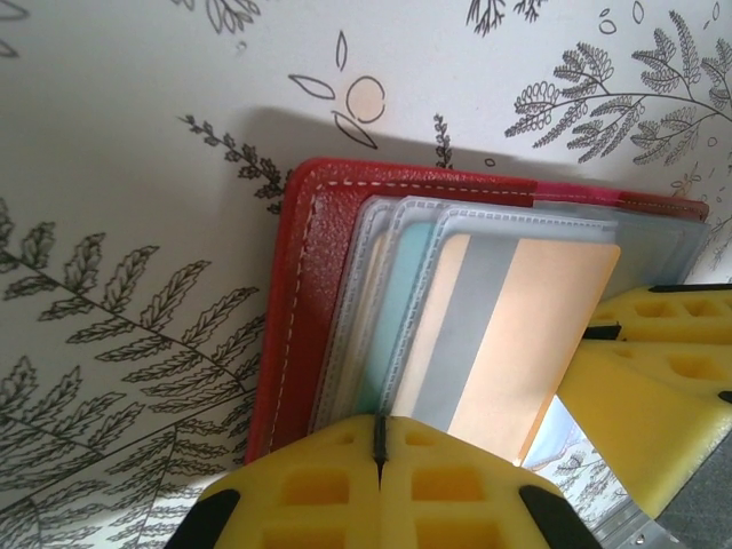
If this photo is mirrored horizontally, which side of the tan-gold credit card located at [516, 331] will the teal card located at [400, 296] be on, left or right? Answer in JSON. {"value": "right"}
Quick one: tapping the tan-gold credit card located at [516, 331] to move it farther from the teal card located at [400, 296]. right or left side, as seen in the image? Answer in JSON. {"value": "left"}
